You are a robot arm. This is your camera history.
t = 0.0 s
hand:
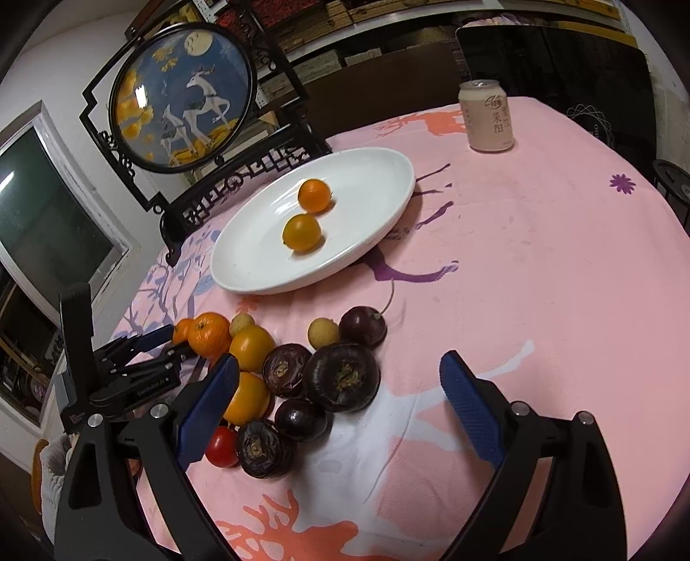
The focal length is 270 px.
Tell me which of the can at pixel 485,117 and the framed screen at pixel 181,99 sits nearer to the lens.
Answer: the can
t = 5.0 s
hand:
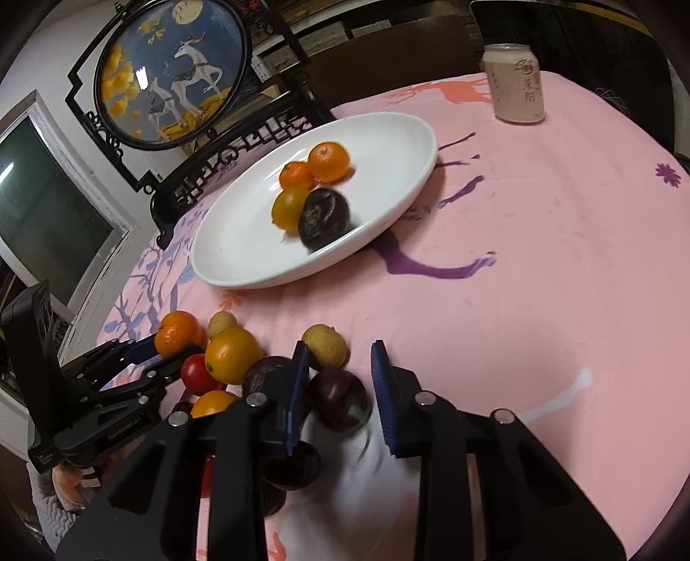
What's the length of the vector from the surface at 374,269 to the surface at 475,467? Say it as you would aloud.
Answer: five inches
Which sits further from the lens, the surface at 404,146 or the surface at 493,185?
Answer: the surface at 404,146
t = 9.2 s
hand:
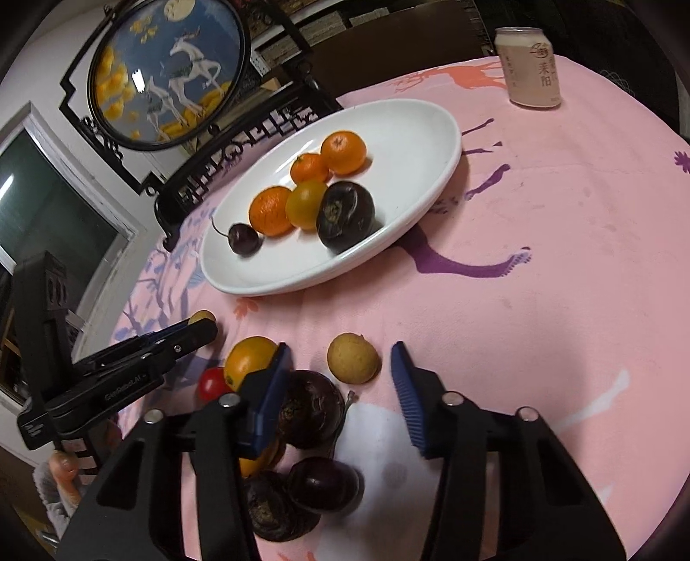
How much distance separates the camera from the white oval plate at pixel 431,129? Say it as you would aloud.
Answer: seven inches
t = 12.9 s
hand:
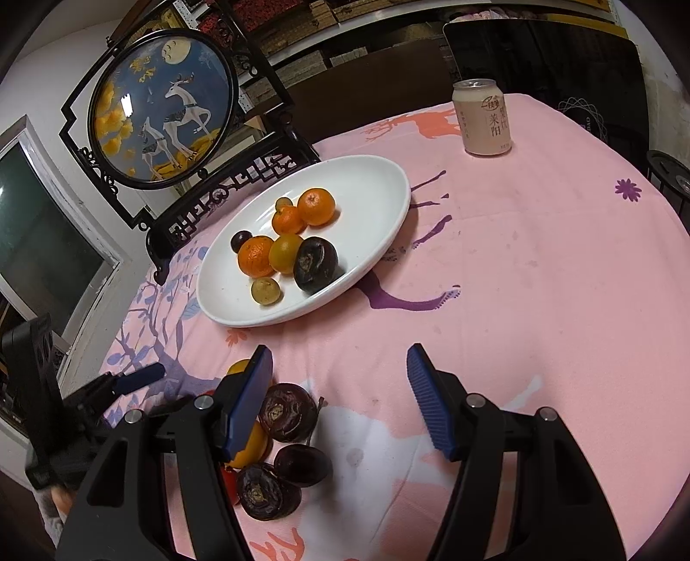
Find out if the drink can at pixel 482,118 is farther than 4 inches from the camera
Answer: yes
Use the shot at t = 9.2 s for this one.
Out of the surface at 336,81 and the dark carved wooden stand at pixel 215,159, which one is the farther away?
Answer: the surface at 336,81
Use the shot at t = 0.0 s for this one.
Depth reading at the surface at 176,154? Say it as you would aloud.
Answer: fifteen inches
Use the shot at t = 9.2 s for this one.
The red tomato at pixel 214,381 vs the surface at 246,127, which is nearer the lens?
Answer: the red tomato at pixel 214,381
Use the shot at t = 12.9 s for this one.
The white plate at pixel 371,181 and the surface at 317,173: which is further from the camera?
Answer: the surface at 317,173
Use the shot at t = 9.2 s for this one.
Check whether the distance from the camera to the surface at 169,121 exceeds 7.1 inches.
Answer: yes
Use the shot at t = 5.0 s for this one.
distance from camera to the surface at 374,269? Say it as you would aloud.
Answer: seven inches
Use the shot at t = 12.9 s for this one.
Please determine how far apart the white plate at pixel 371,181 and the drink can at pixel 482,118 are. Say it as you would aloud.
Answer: six inches
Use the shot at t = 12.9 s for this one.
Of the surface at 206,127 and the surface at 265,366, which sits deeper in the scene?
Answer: the surface at 206,127
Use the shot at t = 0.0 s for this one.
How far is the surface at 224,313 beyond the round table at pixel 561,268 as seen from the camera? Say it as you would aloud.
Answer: five inches
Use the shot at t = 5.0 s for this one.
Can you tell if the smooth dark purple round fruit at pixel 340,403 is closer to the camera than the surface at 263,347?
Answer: yes
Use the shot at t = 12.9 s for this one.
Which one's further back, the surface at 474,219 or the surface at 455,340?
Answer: the surface at 474,219
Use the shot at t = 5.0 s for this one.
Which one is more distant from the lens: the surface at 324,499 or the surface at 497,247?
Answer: the surface at 497,247
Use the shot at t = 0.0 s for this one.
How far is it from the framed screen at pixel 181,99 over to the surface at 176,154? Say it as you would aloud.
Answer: four inches
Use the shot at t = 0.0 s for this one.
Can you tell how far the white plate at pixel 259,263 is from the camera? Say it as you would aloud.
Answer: eleven inches
